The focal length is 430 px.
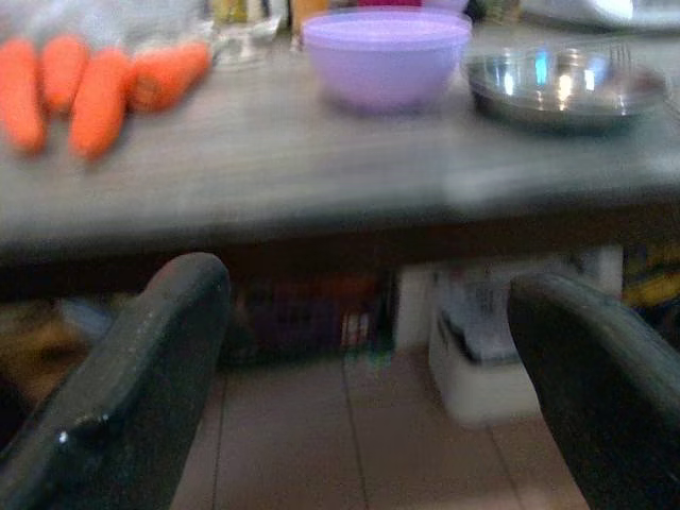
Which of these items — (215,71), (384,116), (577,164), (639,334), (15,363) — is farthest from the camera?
(15,363)

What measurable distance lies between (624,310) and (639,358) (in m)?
0.013

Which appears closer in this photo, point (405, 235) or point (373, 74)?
point (405, 235)

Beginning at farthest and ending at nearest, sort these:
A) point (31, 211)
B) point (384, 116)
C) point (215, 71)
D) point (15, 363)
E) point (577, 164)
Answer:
point (15, 363) → point (215, 71) → point (384, 116) → point (577, 164) → point (31, 211)

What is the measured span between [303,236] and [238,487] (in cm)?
74.6

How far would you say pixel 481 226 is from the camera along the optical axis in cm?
28.1

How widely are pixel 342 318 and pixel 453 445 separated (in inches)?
13.84

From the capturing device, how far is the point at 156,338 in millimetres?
65

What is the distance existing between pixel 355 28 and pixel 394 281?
607 mm

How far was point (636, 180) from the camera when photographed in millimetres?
279

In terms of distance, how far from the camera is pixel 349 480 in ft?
2.736

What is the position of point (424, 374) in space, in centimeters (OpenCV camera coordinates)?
(18.6, 28.0, 101.1)

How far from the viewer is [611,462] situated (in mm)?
68

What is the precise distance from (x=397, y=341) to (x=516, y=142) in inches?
30.58

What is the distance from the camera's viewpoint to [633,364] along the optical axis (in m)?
0.064

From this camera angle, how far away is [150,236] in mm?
247

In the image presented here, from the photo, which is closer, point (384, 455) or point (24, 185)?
point (24, 185)

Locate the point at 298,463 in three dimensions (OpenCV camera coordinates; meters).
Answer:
(-0.092, 0.415, 0.857)

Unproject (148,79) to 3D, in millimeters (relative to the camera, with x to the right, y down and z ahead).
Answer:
(-160, -143, 352)

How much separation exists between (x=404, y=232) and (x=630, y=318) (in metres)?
0.203

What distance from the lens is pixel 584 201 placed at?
0.281 m

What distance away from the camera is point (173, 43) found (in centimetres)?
51.6

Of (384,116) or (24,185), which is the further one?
(384,116)
